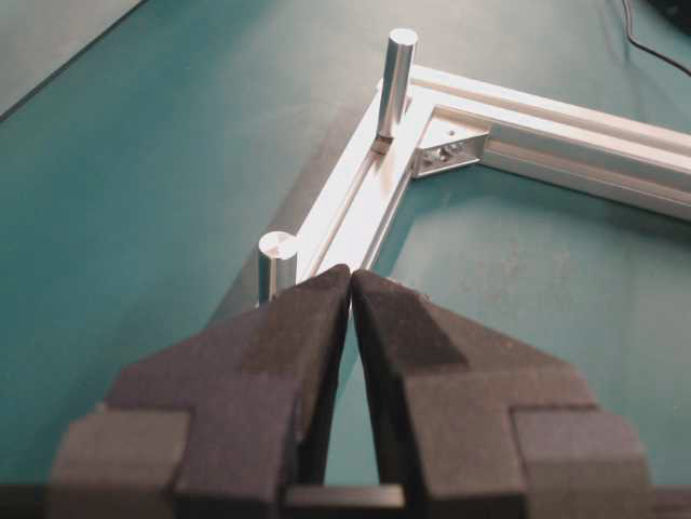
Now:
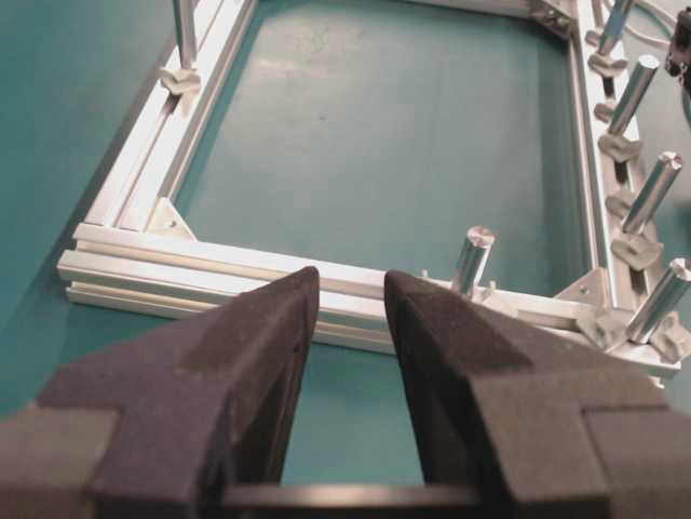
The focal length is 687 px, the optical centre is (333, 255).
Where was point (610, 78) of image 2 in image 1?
out of view
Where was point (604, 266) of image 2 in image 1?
out of view
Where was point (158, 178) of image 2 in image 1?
out of view
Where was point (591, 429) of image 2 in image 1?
on the gripper
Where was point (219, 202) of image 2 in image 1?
out of view
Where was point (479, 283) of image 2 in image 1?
out of view
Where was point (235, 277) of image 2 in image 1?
out of view
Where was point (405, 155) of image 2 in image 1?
out of view
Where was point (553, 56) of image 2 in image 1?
out of view
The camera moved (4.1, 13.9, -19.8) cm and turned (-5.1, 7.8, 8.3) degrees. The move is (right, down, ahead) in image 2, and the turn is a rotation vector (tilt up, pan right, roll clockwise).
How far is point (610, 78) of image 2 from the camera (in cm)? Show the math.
Match in image 1: out of view, so can't triangulate
Depth ≈ 48.2 cm
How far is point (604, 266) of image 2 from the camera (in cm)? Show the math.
Match in image 1: out of view, so can't triangulate
Depth ≈ 37.0 cm
